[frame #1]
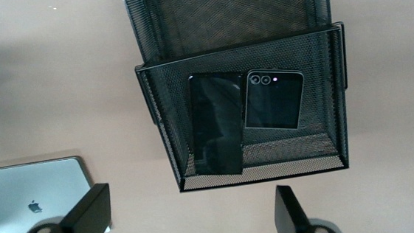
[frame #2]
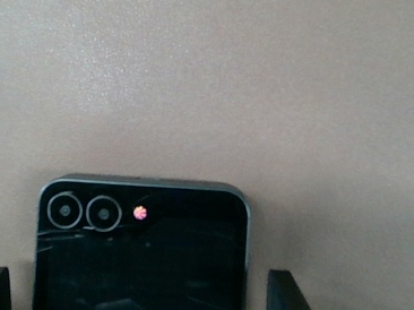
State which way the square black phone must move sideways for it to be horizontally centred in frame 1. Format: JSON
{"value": "left"}
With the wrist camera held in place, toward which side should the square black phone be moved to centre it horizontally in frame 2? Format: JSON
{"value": "right"}
